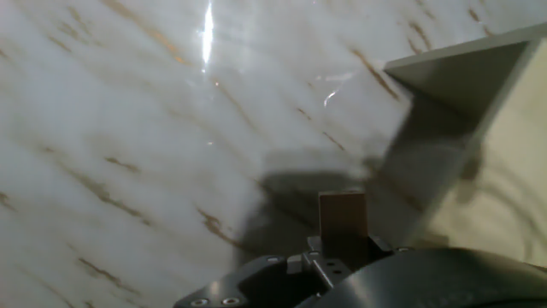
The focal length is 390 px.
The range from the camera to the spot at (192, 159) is 47.9 cm.
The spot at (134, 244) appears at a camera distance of 48.8 cm.
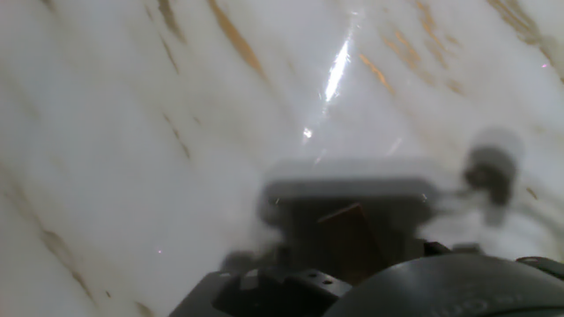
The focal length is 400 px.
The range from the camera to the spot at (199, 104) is 22.3 cm.
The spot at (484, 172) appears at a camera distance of 21.5 cm.
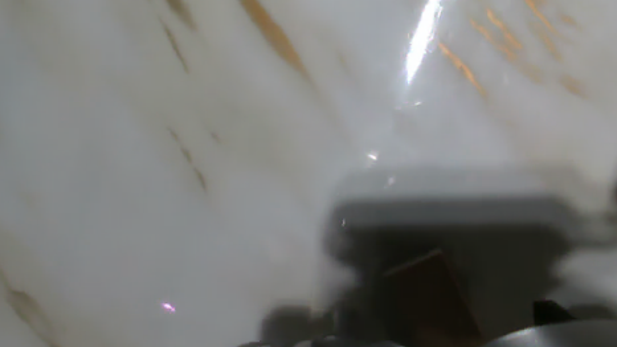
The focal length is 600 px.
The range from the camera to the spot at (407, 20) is 23.1 cm.
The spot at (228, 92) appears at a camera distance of 24.3 cm.
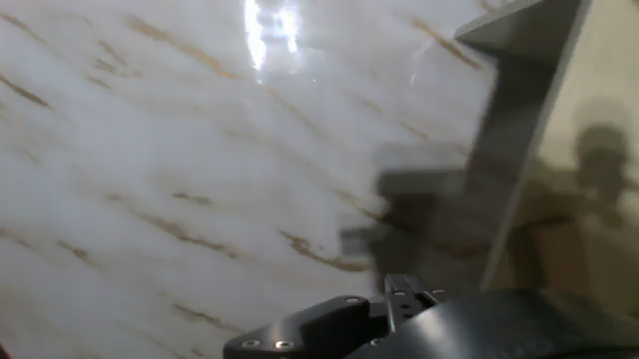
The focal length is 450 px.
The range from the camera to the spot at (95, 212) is 49.4 cm.
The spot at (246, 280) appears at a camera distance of 51.2 cm.
